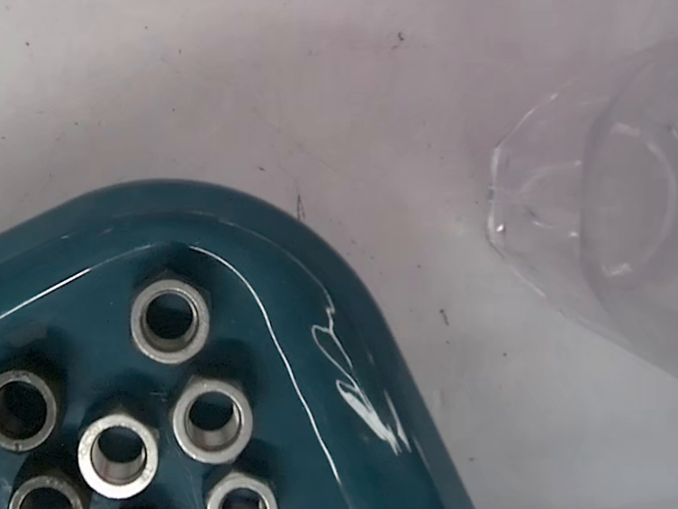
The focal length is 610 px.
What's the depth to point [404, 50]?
~18.7 cm
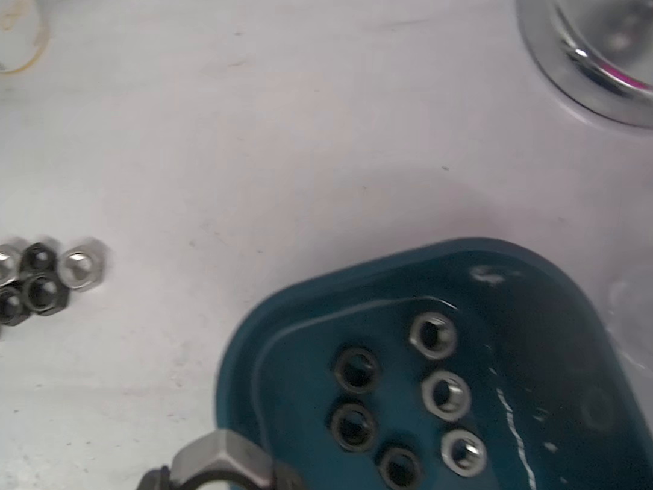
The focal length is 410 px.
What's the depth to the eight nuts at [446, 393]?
~23.8 cm
